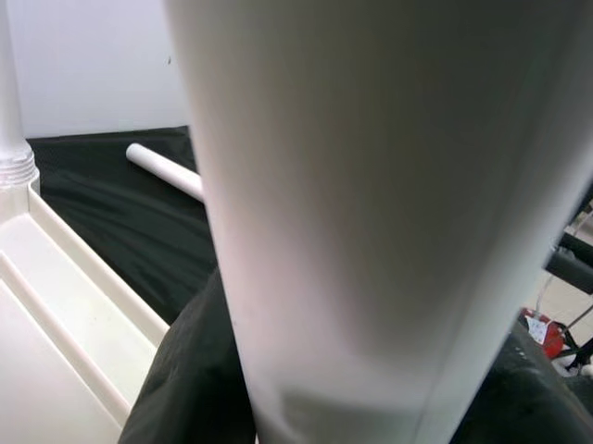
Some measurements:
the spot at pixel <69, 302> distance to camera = 279mm
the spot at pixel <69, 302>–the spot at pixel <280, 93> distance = 297mm
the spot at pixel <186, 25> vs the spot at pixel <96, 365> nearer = the spot at pixel <186, 25>
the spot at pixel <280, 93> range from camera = 48mm
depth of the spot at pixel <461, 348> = 63mm
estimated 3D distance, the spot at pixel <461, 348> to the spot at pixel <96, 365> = 259mm
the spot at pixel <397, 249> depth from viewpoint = 53mm
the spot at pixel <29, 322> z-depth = 261mm
